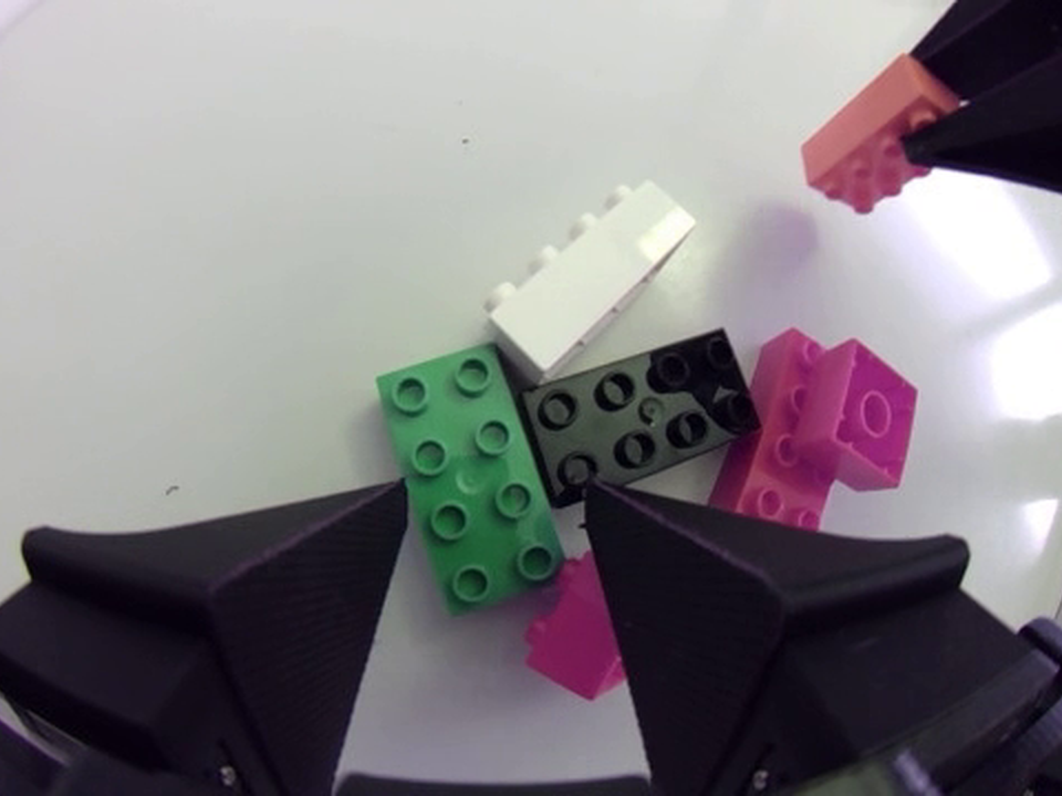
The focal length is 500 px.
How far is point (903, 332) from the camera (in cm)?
16.1
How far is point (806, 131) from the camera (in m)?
0.186
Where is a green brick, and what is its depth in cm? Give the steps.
Pixel: (450, 405)
Opposite edges: (433, 361), (508, 595)
Span in the image = √((508 − 433)² + (595 − 361)²) = 246 px
True span ≈ 6.1 cm
Distance from the camera = focal length × true span ÷ span in the image = 500 × 6.1 ÷ 246 = 12.4 cm
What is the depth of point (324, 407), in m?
0.141
